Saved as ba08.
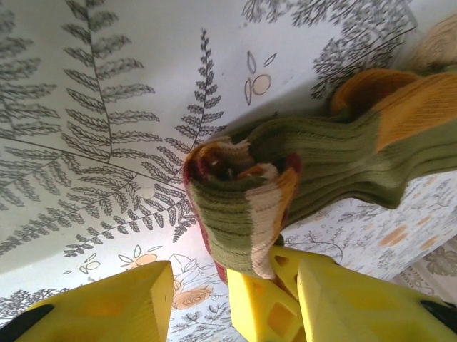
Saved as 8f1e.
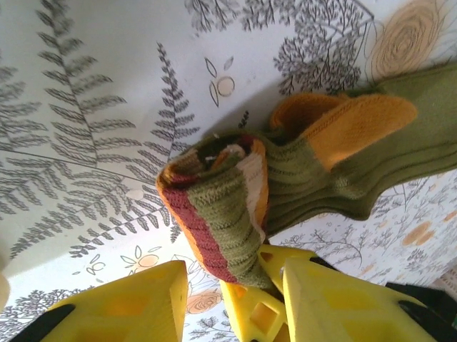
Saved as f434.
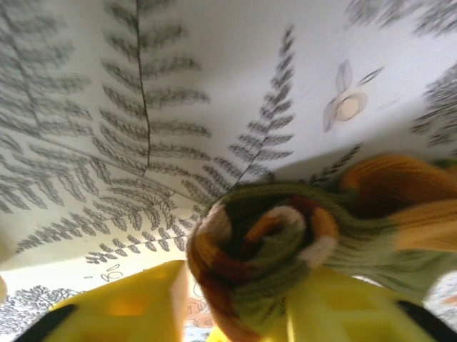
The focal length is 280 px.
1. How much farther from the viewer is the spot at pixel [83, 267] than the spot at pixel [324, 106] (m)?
About 0.034 meters
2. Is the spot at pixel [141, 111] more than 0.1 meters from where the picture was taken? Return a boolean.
False
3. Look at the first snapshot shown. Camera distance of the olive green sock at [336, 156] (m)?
About 0.113 meters
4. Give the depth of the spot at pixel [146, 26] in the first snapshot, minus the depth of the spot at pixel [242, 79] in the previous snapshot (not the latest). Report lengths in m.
-0.038 meters
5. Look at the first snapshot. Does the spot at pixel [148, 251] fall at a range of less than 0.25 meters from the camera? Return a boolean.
True
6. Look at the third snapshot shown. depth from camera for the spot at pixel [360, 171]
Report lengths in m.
About 0.088 meters
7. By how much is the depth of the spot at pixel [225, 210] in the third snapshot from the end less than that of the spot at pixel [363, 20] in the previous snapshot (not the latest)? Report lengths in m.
0.022 meters
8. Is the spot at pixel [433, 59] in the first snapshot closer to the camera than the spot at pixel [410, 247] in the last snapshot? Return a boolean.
False
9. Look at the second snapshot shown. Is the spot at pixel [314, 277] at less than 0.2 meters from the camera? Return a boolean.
True
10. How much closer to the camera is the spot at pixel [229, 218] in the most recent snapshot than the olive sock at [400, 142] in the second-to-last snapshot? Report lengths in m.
0.073 meters
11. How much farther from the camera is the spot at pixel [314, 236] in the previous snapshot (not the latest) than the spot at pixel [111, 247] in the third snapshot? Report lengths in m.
0.114 meters
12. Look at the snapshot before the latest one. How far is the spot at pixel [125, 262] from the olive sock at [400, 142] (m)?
About 0.164 meters
